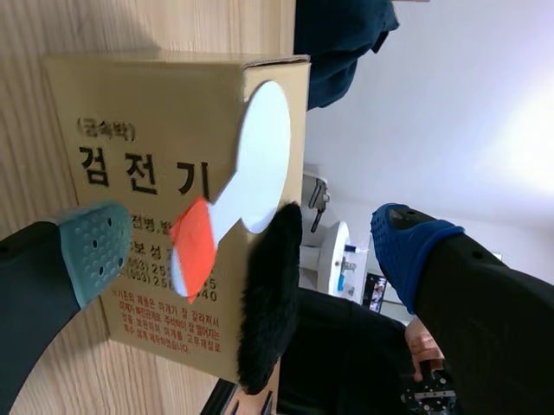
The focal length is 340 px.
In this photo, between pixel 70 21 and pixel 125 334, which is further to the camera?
pixel 125 334

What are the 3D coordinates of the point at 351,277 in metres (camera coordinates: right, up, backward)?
(0.507, -0.535, -2.503)

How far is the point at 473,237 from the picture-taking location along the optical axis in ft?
7.661

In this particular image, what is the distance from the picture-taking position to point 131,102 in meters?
0.146

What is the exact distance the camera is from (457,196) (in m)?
2.117

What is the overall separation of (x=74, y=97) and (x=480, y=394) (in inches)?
7.33

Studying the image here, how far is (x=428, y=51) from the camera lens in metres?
1.217

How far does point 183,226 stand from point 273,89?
90 millimetres

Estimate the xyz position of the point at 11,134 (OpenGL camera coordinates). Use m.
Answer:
(-0.120, 0.032, -0.148)

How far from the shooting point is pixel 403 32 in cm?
117.2

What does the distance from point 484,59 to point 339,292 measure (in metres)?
1.777

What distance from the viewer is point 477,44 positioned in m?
1.138

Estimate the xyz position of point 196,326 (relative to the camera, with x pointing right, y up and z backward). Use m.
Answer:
(-0.048, -0.068, -0.189)

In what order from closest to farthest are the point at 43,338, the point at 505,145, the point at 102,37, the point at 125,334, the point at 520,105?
the point at 43,338 < the point at 102,37 < the point at 125,334 < the point at 520,105 < the point at 505,145

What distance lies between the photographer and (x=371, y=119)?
1.650 meters

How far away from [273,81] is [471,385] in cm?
13.5

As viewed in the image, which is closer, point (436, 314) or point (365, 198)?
point (436, 314)

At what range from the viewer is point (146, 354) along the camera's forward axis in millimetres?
273

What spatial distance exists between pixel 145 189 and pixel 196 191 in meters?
0.029

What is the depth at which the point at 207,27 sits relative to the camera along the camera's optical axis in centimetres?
28.3

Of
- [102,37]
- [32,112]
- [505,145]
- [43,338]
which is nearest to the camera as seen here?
[43,338]

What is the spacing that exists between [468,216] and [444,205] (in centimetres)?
21.4
